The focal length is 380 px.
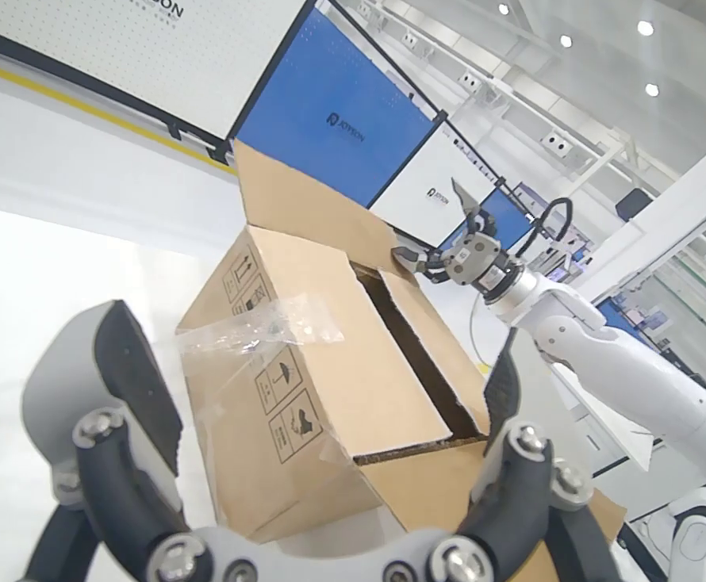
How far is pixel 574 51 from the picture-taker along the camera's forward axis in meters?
6.09

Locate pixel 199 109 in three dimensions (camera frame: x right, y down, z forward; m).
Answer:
(-0.921, -1.095, 2.239)

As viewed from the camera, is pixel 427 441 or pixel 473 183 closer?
pixel 427 441

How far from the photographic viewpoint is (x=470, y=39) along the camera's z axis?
21.119 ft

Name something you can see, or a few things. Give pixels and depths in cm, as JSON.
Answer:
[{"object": "box", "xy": [311, 384], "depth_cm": 24.9}]

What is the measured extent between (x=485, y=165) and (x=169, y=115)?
285.3cm

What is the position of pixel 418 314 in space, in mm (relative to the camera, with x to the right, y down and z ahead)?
(80, 29, 471)

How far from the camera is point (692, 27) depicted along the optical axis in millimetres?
4488

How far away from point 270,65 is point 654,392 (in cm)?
248.7

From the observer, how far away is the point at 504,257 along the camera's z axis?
0.51 m

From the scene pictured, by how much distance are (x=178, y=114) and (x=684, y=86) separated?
6.46m

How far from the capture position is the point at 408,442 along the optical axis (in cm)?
26.4

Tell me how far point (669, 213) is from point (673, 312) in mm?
1894

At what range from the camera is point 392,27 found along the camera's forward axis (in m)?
6.81

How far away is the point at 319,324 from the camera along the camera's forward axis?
29.1cm

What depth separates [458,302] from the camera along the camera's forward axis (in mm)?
3997

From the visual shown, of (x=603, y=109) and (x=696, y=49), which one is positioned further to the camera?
(x=603, y=109)

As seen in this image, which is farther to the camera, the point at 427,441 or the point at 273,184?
the point at 273,184
